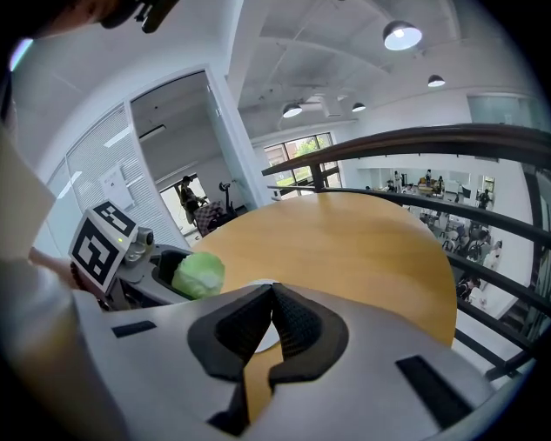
Out of point (179, 273) and point (318, 243), which one is the farther away? Tell me briefly.
Answer:
Probably point (318, 243).
Determine the distance from point (318, 243) to point (265, 126). In meters, please. Tell me briefly.
Answer:
roughly 4.53m
Is the camera more than 6.6m away from point (303, 110)?
Answer:
No.
depth of point (314, 119)
In meters, please. Tell me briefly.
Answer:
Looks like 4.18m.
